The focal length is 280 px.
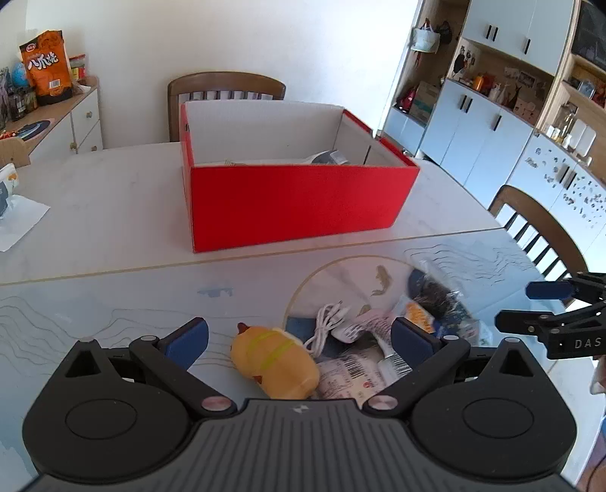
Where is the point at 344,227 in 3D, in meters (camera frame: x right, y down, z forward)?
(0.058, -0.032, 0.366)

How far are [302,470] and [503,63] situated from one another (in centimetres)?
294.7

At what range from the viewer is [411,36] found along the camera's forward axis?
2131 millimetres

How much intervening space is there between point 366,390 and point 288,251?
189 mm

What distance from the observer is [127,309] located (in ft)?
0.762

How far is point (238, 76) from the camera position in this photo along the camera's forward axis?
911 millimetres

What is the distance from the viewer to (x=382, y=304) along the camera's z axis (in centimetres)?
30.4

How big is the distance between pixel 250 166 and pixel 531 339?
1.445 ft

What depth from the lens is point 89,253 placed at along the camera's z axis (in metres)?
0.264

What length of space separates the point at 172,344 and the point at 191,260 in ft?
0.688

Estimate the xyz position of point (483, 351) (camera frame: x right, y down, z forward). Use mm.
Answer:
(65, 35, 80)

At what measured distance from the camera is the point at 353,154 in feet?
1.503

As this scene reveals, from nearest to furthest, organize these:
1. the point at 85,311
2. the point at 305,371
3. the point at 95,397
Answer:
the point at 95,397
the point at 305,371
the point at 85,311

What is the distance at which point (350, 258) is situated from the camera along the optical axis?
346mm

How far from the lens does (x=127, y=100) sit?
2.725 ft

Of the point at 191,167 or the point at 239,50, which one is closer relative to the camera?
the point at 191,167

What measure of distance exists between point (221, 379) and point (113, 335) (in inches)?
4.30

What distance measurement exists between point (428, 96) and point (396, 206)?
8.511 ft

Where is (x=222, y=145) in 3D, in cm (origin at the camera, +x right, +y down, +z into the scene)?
(-12.5, -17.2, 42.4)

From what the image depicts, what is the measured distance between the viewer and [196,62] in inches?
33.02

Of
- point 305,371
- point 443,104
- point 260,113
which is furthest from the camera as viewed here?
point 443,104

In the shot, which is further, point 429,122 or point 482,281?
point 429,122

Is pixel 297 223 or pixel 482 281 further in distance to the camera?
pixel 482 281
